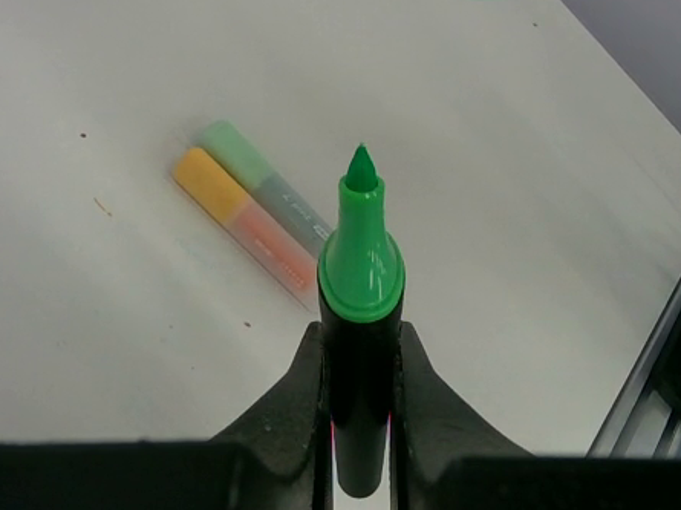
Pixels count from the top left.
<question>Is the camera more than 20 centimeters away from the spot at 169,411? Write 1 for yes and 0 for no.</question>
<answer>1</answer>
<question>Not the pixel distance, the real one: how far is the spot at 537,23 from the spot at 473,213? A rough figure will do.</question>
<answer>approximately 30 centimeters</answer>
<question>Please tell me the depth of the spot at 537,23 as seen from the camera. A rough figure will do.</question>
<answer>approximately 63 centimeters</answer>
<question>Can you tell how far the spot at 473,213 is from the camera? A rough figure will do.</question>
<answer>approximately 45 centimeters</answer>
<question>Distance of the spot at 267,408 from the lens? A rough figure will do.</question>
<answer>approximately 9 centimeters</answer>
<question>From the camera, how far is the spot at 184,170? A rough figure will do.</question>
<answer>approximately 34 centimeters</answer>
